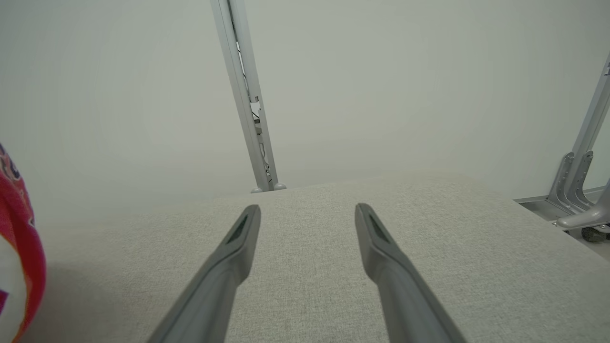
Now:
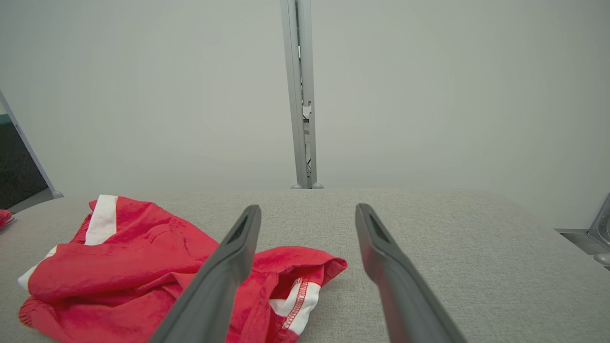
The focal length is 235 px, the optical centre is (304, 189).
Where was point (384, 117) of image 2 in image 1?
[338, 108]
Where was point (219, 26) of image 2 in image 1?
[143, 23]
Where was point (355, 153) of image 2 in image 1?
[314, 148]
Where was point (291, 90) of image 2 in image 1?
[235, 87]
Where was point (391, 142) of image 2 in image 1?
[349, 132]
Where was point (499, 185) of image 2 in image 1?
[458, 164]
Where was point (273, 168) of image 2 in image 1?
[229, 174]
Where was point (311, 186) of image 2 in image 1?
[273, 187]
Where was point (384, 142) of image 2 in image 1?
[342, 133]
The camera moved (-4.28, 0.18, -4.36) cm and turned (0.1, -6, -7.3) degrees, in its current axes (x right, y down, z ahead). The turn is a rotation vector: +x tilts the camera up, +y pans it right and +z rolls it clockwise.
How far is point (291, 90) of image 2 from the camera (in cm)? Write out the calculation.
Same point in image 1: (235, 87)
Lens distortion: small
Without the rotation = (235, 87) rotated by (-0.1, 6, 7.3) degrees = (274, 83)
Shift in x = 274 − 291 = -17 px
Pixels from centre = 274 − 304 = -30 px
Depth = (focal length × move right − pixels from centre × move ahead) / shift = (235 × (-4.28) − (-30) × (-4.36)) / (-17) = (-1005.8 − 130.8) / (-17) = -1136.6 / (-17) = 66.9 cm
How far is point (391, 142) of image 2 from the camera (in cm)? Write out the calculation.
Same point in image 1: (349, 132)
Lens distortion: small
Without the rotation = (349, 132) rotated by (-0.1, 6, 7.3) degrees = (382, 139)
Shift in x = 382 − 391 = -9 px, too small to triangulate
Depth ≈ 70.1 cm
